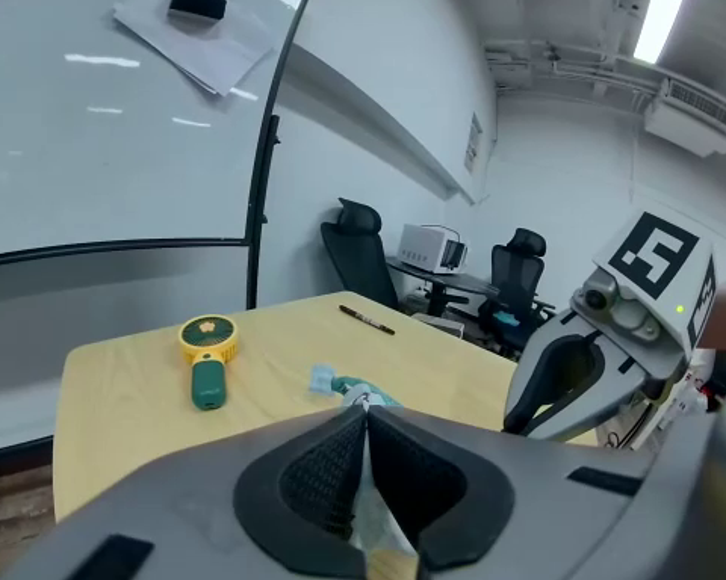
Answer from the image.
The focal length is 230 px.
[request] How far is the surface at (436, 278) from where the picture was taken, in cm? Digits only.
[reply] 118.7
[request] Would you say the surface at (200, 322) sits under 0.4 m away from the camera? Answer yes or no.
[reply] yes
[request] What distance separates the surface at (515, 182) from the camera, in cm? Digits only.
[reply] 234.5
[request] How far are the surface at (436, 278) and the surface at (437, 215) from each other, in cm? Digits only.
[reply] 115.9
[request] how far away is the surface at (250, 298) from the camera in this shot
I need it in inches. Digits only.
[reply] 23.3
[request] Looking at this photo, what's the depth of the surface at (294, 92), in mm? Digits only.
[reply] 712
